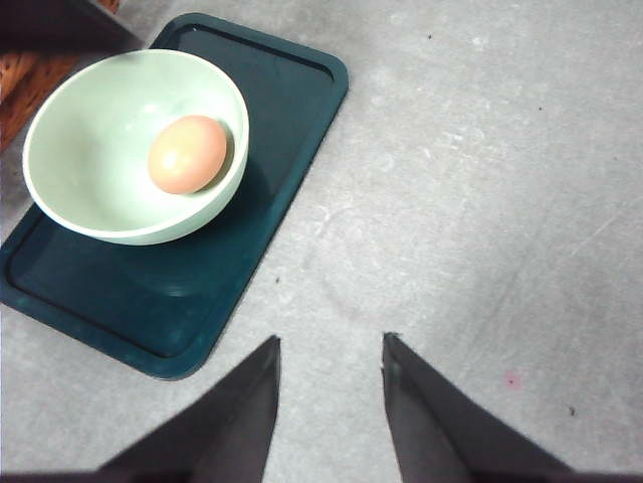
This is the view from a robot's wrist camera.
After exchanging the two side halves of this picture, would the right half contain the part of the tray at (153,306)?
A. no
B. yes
B

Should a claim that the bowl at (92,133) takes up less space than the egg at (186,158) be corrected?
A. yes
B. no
A

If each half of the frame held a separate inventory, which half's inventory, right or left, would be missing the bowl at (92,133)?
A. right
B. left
A

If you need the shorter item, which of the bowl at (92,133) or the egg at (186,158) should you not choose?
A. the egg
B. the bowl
B

